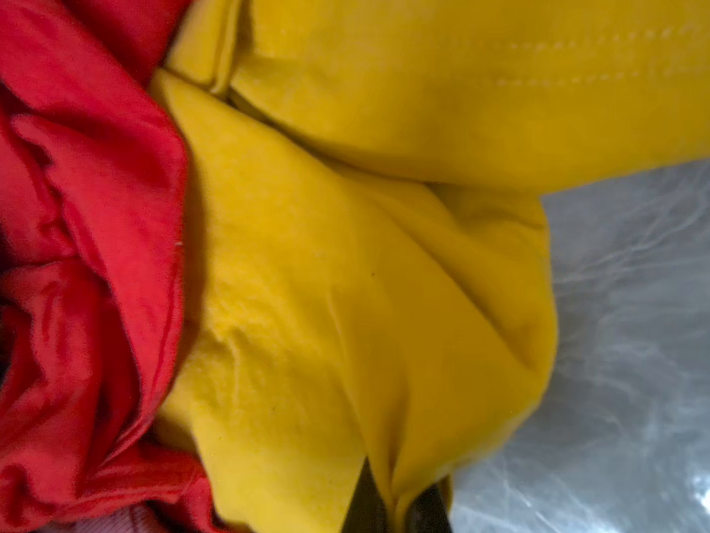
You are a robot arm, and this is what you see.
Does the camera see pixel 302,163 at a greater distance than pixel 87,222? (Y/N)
N

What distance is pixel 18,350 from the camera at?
approx. 0.137 metres

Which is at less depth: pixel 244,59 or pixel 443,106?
pixel 443,106

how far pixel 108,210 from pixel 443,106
approx. 0.104 metres

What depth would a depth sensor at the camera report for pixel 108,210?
approx. 0.113 metres

